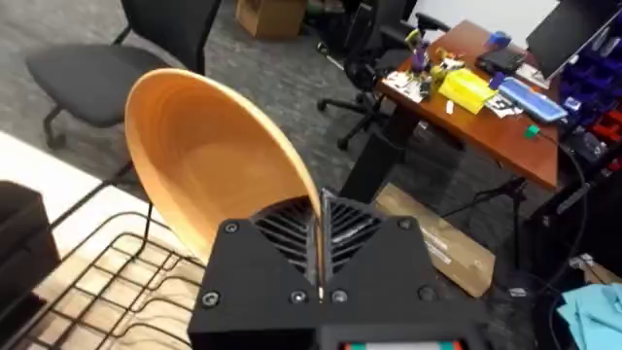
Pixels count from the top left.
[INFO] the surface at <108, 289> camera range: 39.5 centimetres
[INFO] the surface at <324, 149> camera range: 229.1 centimetres
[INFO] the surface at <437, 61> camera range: 161.4 centimetres
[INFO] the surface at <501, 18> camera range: 322.9 centimetres
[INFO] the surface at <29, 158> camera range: 48.8 centimetres
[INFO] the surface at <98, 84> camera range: 132.1 centimetres
